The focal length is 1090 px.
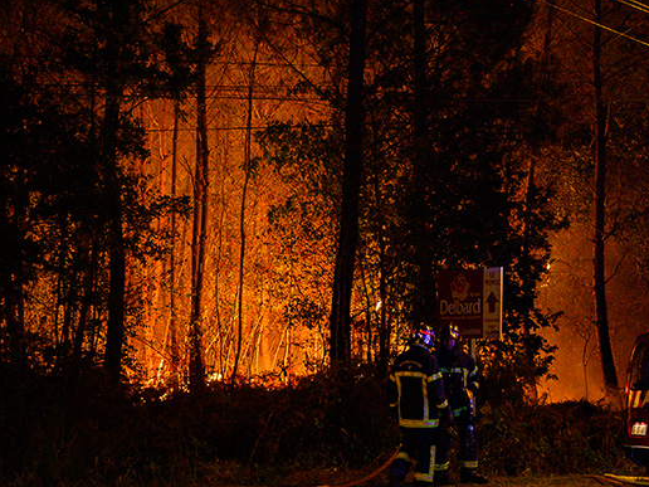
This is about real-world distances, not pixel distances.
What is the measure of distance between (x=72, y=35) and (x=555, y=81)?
10.3 m

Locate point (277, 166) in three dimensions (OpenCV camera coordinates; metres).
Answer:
(-0.83, -1.37, 19.58)

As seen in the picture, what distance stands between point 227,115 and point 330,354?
862cm

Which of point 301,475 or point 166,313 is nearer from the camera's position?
point 301,475

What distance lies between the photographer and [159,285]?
79.4 feet

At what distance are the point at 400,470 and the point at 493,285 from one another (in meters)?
2.60

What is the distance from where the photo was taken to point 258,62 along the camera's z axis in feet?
79.0

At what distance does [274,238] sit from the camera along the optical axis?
23100 mm

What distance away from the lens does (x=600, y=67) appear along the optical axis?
25.8 metres

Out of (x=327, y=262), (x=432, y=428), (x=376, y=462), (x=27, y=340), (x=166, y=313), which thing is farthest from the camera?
(x=166, y=313)

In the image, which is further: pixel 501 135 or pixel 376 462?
pixel 501 135

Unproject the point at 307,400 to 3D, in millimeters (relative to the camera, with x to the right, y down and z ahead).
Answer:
(-197, 1949, 13836)

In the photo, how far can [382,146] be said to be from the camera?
19716mm

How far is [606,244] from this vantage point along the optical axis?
2845 cm

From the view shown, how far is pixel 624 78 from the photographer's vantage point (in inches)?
1011

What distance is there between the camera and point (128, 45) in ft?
58.6

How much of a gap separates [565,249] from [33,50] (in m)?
14.9

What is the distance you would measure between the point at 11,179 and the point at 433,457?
8959 millimetres

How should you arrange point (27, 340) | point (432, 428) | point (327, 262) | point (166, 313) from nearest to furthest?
1. point (432, 428)
2. point (27, 340)
3. point (327, 262)
4. point (166, 313)

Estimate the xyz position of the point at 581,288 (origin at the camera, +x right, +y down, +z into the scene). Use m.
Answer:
(6.88, 1.23, 28.82)

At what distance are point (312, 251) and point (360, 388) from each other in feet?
20.8

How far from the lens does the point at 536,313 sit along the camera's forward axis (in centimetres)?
2175

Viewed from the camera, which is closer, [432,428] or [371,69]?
[432,428]
